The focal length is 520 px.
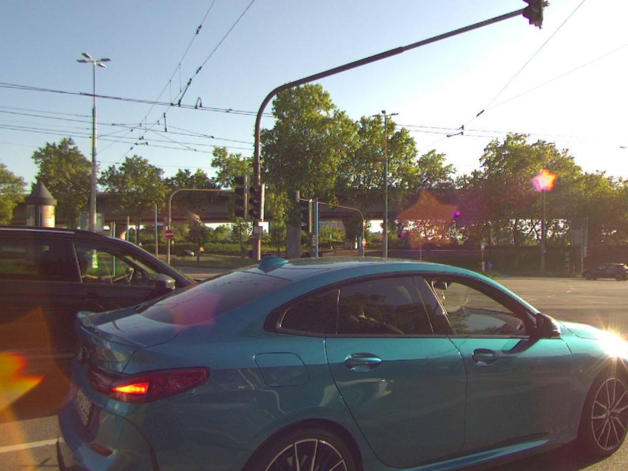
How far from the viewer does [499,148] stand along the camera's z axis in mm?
69704

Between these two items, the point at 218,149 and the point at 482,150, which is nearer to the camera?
the point at 218,149

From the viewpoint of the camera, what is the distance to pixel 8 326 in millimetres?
4614

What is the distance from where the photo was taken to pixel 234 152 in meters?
56.3

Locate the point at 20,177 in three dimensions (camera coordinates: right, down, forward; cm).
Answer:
(-4377, -831, 7966)

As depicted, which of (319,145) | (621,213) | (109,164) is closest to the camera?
(319,145)

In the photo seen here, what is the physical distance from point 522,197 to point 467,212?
8254 millimetres

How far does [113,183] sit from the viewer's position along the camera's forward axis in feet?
264

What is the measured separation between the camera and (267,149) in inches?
1969

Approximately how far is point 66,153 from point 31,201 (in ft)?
144

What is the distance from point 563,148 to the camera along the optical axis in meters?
77.8

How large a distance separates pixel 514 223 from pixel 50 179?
199ft

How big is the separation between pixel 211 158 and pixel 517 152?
38223mm

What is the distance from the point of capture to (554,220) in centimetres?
7075

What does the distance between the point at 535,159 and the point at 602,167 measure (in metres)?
9.22

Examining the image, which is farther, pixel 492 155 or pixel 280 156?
pixel 492 155

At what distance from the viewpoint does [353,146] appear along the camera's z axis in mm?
54216

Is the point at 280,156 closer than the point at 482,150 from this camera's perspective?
Yes

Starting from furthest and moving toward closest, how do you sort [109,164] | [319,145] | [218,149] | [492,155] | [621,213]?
[109,164], [492,155], [621,213], [218,149], [319,145]

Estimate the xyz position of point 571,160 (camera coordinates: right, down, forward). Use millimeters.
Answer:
(39265, -11017, 77264)

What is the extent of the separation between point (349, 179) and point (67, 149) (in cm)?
4008

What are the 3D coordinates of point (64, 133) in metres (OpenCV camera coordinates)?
(-32.76, -12.76, 70.00)

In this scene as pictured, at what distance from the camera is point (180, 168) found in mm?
60547
